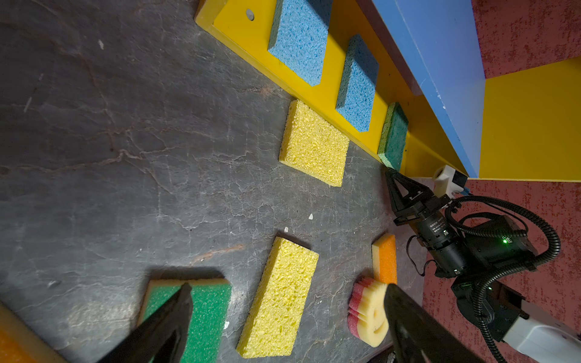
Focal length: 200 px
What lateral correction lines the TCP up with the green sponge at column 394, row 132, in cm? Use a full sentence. Taken left-right from the claw, the green sponge at column 394, row 132 is located 21.8 centimetres right.
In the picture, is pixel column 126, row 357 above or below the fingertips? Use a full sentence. In the picture, pixel column 126, row 357 is below the fingertips.
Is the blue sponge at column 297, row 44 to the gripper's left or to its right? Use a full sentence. To center on the blue sponge at column 297, row 44, the arm must translate right.
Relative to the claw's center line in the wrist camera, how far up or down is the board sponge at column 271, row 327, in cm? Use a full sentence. To line the gripper up with the board sponge at column 271, row 327 in its own frame, it must move 15.8 centimetres down.
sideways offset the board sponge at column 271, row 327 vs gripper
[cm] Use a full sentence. Measured left/right from the fingertips, the board sponge at column 271, row 327 sits 1.8 centimetres left.
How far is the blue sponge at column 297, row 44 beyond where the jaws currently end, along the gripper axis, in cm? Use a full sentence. To be level with the blue sponge at column 297, row 44, the gripper must still advance 21.5 centimetres.
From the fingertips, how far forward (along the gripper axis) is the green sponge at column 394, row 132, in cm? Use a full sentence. The fingertips would come level with the green sponge at column 394, row 132 after a forward move of 34.2 centimetres.
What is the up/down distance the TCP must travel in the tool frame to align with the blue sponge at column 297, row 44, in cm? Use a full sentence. On the wrist cam picture, the blue sponge at column 297, row 44 is away from where the fingers aim, vertically, by 11.3 centimetres up.
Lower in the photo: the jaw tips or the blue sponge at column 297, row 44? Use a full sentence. The jaw tips are lower in the photo.
